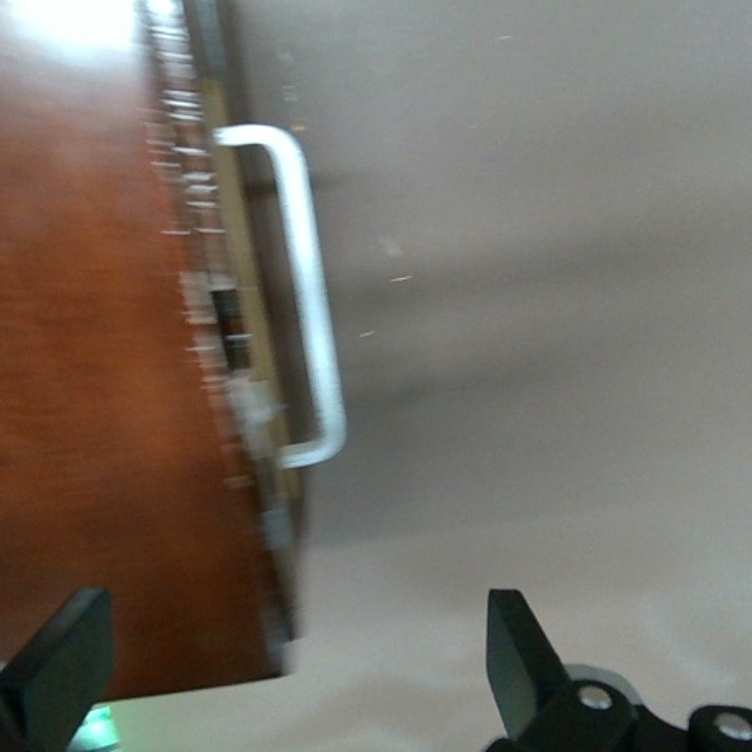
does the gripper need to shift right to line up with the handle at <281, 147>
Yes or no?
no
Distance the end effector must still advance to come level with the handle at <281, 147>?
16.0 centimeters
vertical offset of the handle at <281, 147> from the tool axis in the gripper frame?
up: 15.3 centimeters
